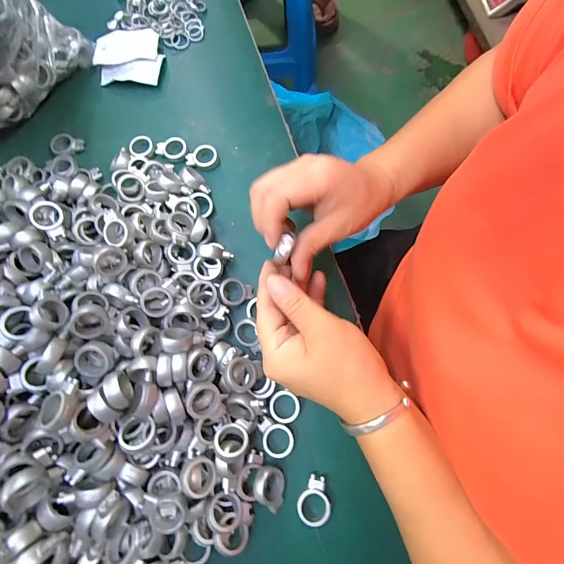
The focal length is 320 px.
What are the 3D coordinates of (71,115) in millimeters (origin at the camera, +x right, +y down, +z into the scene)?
(-248, -196, 367)

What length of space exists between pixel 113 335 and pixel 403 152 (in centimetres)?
28.6

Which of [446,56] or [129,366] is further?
[446,56]

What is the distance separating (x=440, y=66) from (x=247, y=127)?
1183mm

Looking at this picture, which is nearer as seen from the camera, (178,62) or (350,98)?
(178,62)

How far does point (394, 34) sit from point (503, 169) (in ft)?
4.61

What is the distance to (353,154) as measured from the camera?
1.595 ft

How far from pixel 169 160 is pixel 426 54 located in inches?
51.07

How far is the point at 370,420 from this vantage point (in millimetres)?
204

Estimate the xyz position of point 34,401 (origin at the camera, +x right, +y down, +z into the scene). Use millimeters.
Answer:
(-184, 88, 242)

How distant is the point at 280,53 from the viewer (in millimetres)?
1024

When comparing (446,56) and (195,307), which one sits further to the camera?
(446,56)

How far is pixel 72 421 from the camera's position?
0.745ft

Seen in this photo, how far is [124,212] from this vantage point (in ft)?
1.00

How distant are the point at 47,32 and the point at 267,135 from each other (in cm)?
27.2

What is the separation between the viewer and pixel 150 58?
0.37 m

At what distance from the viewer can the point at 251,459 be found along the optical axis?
0.888 ft

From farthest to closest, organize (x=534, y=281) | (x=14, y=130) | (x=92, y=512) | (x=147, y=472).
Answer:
(x=14, y=130)
(x=147, y=472)
(x=92, y=512)
(x=534, y=281)

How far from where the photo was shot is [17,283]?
26.8 centimetres

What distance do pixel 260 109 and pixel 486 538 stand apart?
404 millimetres

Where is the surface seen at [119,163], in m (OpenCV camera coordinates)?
(-0.171, -0.125, 0.331)

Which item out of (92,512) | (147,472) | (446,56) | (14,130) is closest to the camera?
(92,512)

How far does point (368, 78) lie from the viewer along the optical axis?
1.20 m
